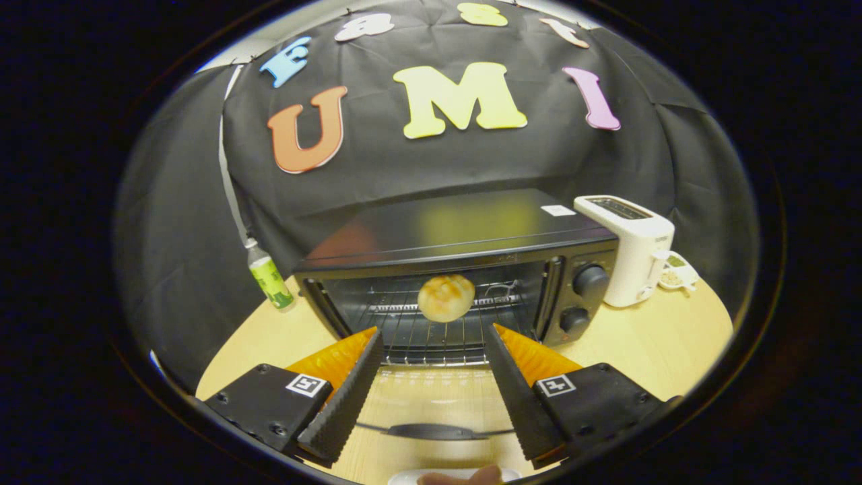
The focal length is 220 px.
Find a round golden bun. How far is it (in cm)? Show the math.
Pixel: (446, 298)
Edge pixels: (417, 302), (474, 296)
Size in the image = √((474 − 417)² + (302 − 296)²) = 57 px
Real size ≈ 6.6 cm
Distance = focal length × real size ÷ size in the image = 220 × 6.6 ÷ 57 = 25.5 cm
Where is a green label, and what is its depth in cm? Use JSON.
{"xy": [269, 276], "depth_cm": 35.7}
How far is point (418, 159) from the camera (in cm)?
53.2
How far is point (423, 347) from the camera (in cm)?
25.3
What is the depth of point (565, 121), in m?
0.451
